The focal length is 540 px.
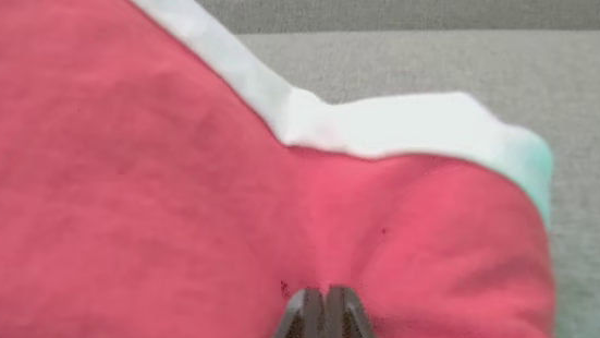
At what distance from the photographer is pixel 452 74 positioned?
190 millimetres

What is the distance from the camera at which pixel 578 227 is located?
12.3cm

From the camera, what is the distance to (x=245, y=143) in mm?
143

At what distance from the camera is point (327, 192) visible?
13.1 cm

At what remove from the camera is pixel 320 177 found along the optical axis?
0.449 feet

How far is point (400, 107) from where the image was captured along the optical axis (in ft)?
0.47

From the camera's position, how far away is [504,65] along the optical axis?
19.3 cm

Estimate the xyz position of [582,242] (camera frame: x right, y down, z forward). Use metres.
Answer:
(0.064, 0.016, 0.119)

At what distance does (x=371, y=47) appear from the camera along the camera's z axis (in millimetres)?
217

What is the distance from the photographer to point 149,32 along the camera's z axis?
160 mm
